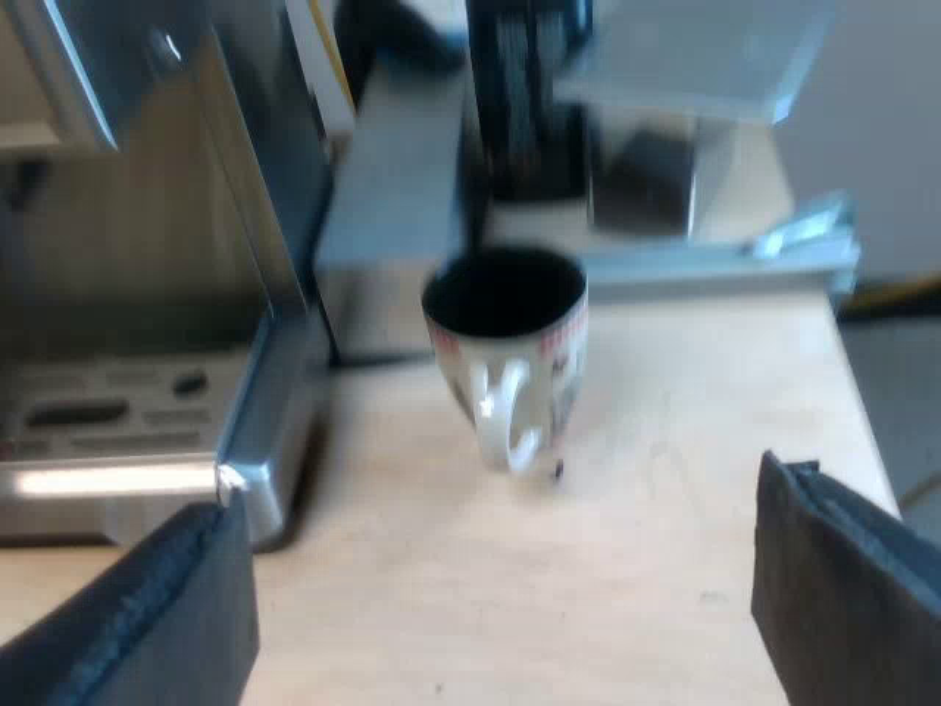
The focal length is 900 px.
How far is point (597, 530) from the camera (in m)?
0.45
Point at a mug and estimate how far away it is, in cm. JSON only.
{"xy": [510, 353], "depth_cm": 41.8}
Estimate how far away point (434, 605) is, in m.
0.43
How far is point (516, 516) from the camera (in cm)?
46.4
